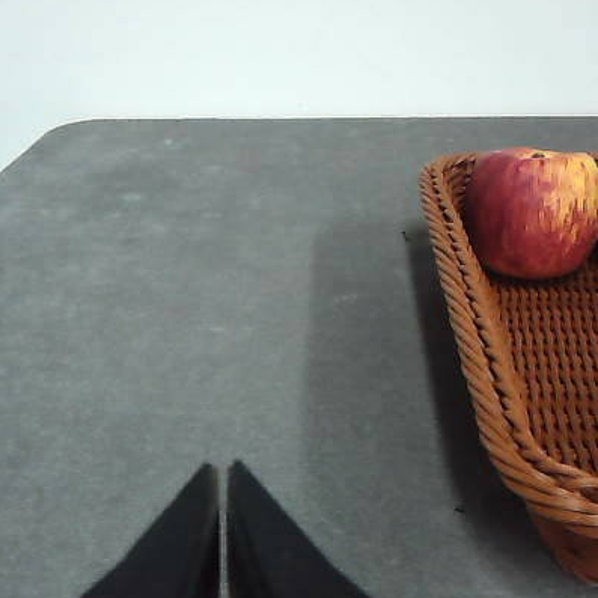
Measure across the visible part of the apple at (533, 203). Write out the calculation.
Real size ~ 6.9 cm
Endpoints: (533, 148), (533, 277)
Apparent size = 277 - 148 = 129 px
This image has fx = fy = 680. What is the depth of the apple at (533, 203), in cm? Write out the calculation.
Depth = focal length * real size / apparent size = 680 * 6.9 / 129 = 36.4 cm
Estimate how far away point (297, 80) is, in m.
0.691
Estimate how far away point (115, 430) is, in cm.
31.1
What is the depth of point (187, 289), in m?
0.416
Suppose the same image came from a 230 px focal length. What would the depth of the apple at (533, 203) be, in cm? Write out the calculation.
Depth = focal length * real size / apparent size = 230 * 6.9 / 129 = 12.3 cm
